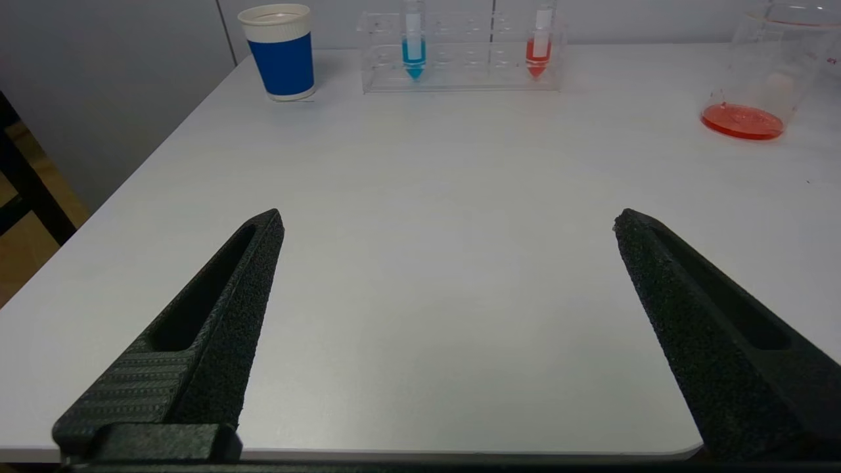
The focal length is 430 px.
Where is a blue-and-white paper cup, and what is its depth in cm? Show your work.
Location: (276, 23)
Edges: (253, 54), (312, 50)
Apparent size = √((312 − 253)² + (54 − 50)²) = 59 px
Physical size ≈ 6.6 cm
Depth = focal length × physical size / apparent size = 430 × 6.6 / 59 = 48.1 cm
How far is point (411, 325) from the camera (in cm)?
25.5
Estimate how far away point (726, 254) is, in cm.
29.4
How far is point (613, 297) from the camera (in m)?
0.27
